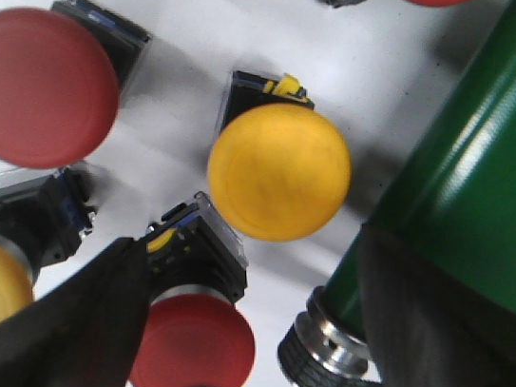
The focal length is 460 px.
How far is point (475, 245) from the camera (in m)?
0.14
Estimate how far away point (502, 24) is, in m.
0.13
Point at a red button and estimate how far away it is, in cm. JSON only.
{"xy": [35, 87], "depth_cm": 10.9}
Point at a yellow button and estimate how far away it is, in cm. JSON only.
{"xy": [280, 161], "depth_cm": 11.9}
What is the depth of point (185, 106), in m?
0.19
